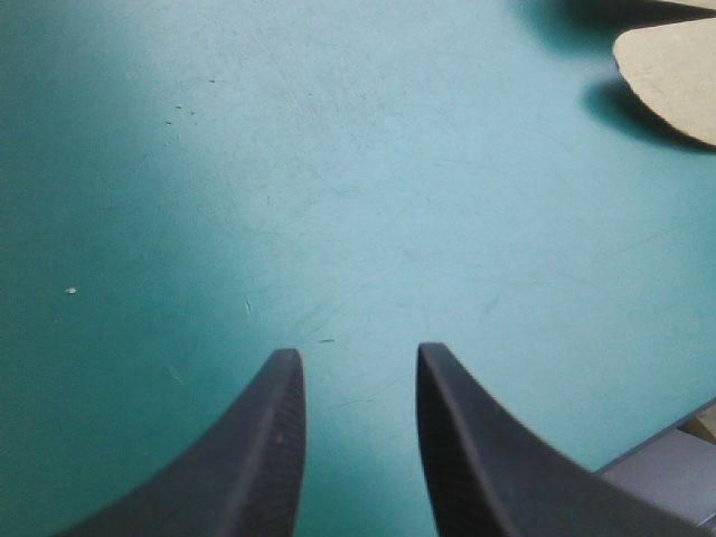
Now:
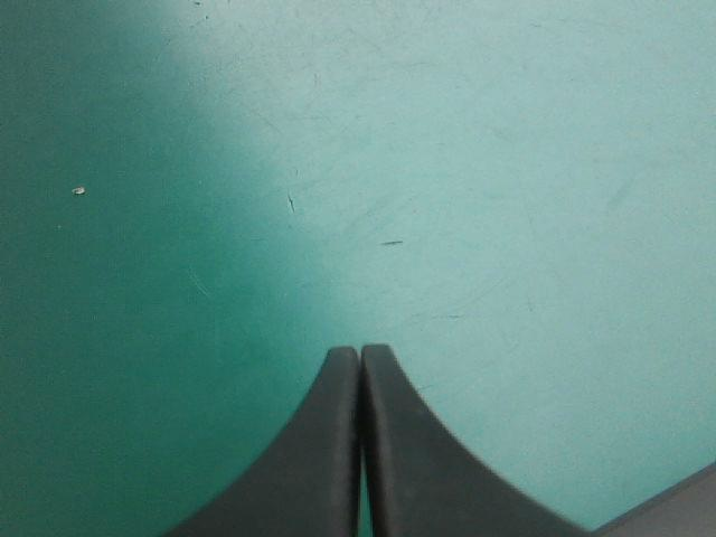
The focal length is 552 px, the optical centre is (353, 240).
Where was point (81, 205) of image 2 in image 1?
[73, 303]
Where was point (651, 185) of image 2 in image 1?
[512, 300]
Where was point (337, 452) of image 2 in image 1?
on the gripper
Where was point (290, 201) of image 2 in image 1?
[247, 304]
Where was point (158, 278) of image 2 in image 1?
[141, 367]
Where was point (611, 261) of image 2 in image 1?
[481, 358]
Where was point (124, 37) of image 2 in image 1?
[105, 151]
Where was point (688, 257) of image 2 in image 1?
[533, 357]
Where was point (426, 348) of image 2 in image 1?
[349, 425]
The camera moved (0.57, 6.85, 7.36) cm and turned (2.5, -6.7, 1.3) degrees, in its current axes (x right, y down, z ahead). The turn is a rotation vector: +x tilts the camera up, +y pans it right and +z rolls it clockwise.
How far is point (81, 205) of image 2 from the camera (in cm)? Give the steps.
Same point in image 1: (73, 303)
Lens distortion: small
Corrected for the turn = (73, 303) rotated by (-2.5, 6.7, -1.3) degrees = (150, 329)
Shift in y = 329 - 205 = 124 px
Pixels from centre = 329 - 240 = 89 px
Depth = (focal length × move down - pixels from centre × move ahead) / shift = (552 × 6.85 - 89 × 7.36) / 124 = (3781.2 - 655.04) / 124 = 3126.16 / 124 = 25.2 cm
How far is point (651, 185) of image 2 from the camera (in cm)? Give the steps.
Same point in image 1: (512, 300)
Lens distortion: small
Corrected for the turn = (512, 300) rotated by (-2.5, 6.7, -1.3) degrees = (588, 323)
Shift in y = 323 - 185 = 138 px
Pixels from centre = 323 - 240 = 83 px
Depth = (focal length × move down - pixels from centre × move ahead) / shift = (552 × 6.85 - 83 × 7.36) / 138 = (3781.2 - 610.88) / 138 = 3170.32 / 138 = 23.0 cm
